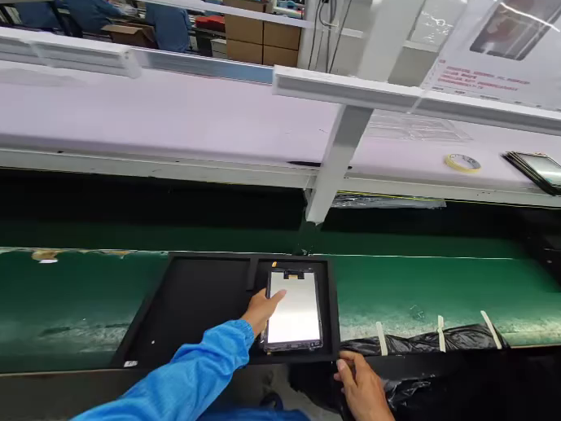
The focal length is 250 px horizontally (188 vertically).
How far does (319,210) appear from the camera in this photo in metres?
0.550

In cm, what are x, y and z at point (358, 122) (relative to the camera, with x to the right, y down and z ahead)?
(11.0, -16.4, 32.9)

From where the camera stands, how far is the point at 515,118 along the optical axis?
0.848 ft

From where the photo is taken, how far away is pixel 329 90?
0.255 meters

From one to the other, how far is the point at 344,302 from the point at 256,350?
32.4 cm

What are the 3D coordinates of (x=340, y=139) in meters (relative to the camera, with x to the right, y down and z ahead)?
(0.091, -0.143, 0.362)

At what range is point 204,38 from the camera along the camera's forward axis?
551.4 centimetres

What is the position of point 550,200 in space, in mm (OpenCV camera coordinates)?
(659, -27, 514)

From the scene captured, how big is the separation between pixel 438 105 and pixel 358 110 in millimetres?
101

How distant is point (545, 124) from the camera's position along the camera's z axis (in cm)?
26.1

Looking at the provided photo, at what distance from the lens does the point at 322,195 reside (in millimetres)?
506

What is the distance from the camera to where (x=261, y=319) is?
549 millimetres

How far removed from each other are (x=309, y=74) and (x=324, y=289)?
0.649 m

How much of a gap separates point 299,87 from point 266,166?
22.9 cm

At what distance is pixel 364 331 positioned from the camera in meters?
0.730

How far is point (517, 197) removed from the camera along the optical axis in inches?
19.89
